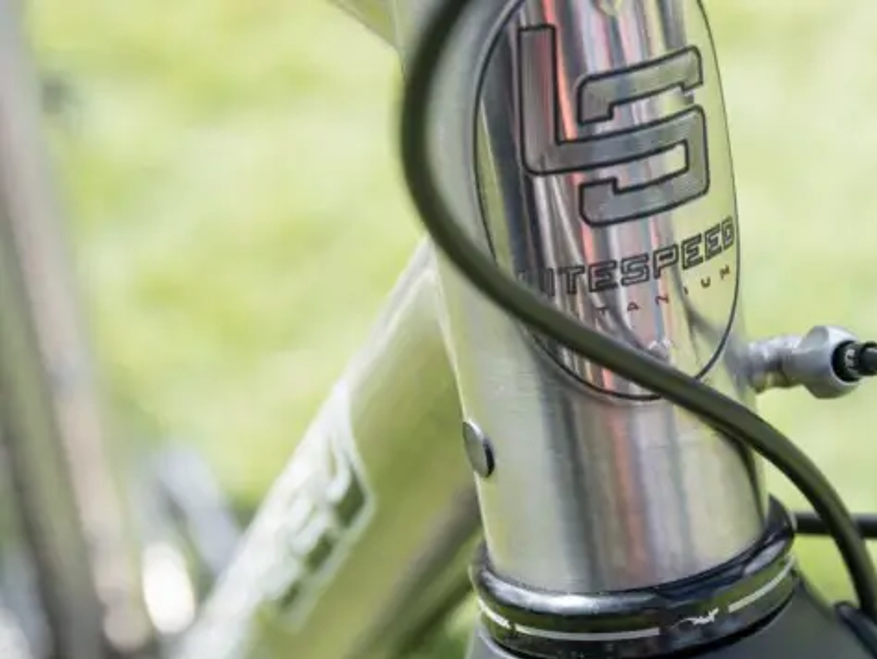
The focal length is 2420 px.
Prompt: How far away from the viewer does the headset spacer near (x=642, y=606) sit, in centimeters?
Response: 41.9 centimeters

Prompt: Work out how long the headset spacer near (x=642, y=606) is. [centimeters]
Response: 5.5 centimeters

